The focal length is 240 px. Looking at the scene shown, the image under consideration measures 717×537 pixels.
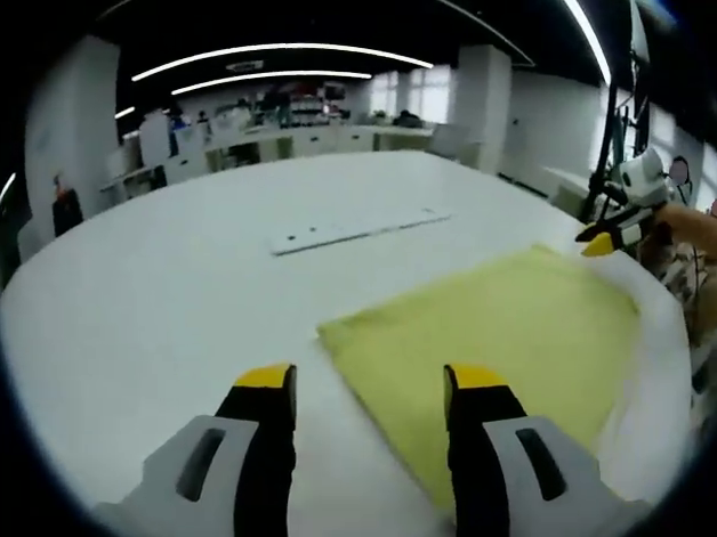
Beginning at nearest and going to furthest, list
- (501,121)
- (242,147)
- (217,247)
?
1. (217,247)
2. (501,121)
3. (242,147)

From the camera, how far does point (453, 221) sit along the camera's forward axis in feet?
1.205

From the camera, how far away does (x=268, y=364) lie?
0.159m

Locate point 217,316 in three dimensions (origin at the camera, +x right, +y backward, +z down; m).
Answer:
(-0.129, -0.192, 0.044)

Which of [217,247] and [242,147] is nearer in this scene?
[217,247]

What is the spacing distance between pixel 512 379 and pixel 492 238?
23.9cm

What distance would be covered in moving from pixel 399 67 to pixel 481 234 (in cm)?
638.3

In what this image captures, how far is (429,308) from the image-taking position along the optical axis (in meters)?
0.206

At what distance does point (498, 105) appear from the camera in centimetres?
299.0

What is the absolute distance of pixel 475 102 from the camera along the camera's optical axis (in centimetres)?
309.3

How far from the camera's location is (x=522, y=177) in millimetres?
3665

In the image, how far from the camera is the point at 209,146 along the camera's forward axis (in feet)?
5.176

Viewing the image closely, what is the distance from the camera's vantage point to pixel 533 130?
3.081 m

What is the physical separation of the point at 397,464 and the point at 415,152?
1.090 metres

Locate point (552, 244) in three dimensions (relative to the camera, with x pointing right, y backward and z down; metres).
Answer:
(0.337, -0.323, -0.041)

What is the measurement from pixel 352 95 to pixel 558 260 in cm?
632.9

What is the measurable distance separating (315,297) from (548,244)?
0.386 m

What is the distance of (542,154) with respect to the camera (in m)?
3.114

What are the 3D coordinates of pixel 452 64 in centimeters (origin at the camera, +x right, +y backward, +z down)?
(184.3, -329.3, -411.4)

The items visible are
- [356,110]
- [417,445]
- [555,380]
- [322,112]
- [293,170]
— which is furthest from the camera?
[356,110]

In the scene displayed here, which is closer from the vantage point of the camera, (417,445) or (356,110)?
(417,445)

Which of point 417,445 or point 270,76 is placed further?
point 270,76

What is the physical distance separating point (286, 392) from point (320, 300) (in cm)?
13.5
